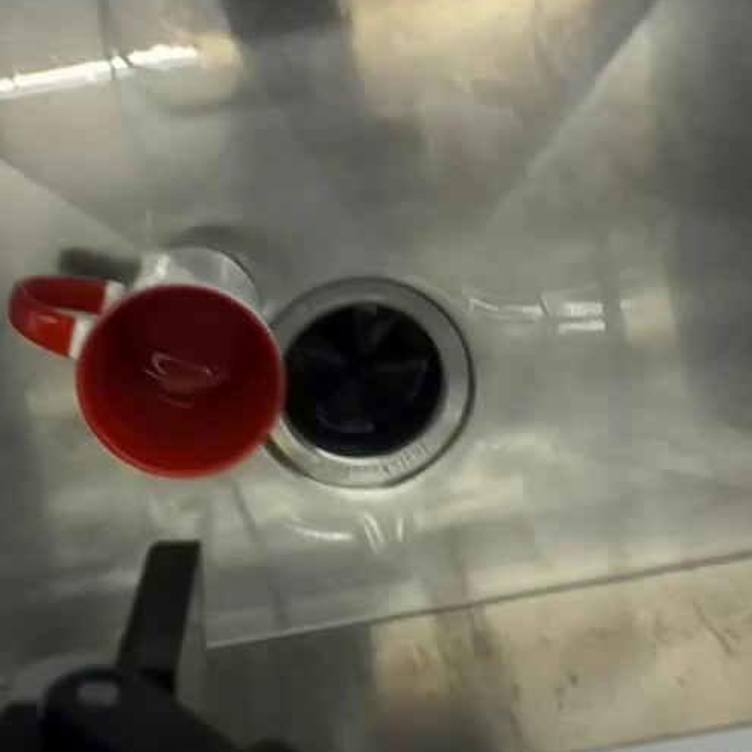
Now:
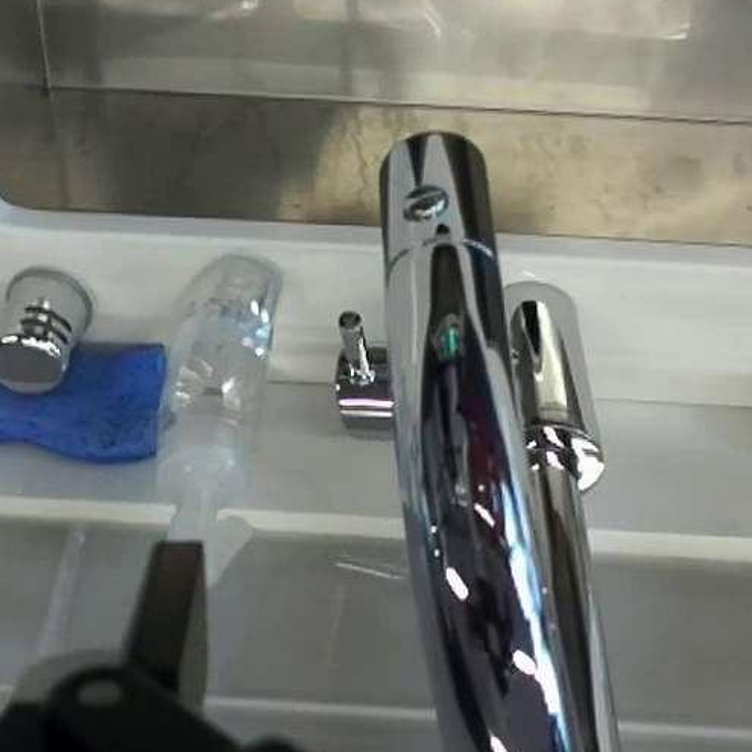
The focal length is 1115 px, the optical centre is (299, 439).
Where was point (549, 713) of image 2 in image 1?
out of view
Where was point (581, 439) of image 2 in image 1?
out of view
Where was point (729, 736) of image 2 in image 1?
out of view
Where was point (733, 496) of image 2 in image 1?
out of view
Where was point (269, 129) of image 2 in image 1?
hidden
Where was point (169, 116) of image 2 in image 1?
hidden
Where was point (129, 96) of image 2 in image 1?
[8, 690]
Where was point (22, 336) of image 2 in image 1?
out of view
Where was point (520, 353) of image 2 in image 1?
out of view
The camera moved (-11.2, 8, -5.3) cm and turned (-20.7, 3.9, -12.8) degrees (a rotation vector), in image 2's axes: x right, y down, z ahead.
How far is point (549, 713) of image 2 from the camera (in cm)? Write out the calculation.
Match in image 1: out of view, so can't triangulate
Estimated depth ≈ 22.5 cm
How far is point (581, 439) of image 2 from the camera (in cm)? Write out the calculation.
Match in image 1: out of view, so can't triangulate
Estimated depth ≈ 51.3 cm
